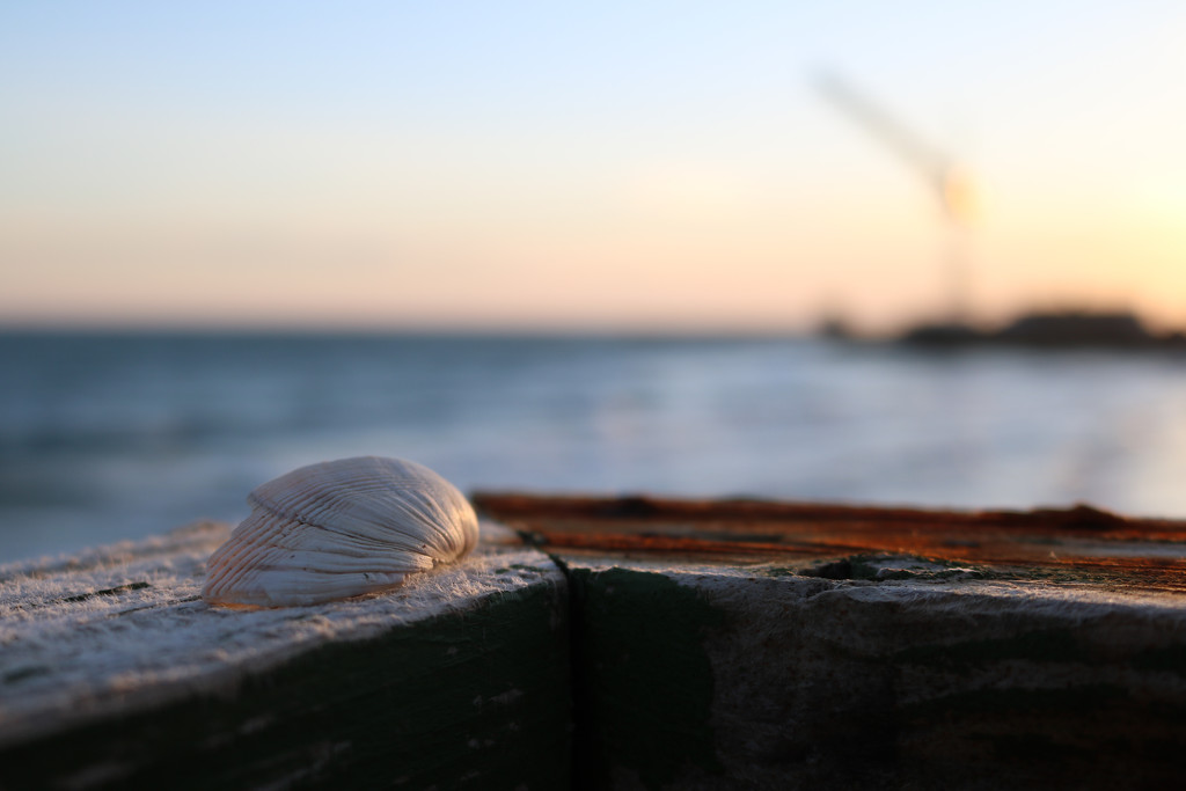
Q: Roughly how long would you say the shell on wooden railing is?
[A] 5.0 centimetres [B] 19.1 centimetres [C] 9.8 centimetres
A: [A] 5.0 centimetres
